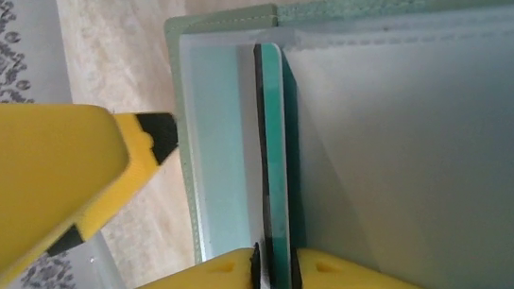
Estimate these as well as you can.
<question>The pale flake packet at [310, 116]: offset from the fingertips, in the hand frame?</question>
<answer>No pale flake packet visible.</answer>
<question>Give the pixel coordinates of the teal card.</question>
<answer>[274, 179]</answer>
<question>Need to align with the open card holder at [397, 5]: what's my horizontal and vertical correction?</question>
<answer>2.2 centimetres to the right, then 6.3 centimetres up.</answer>
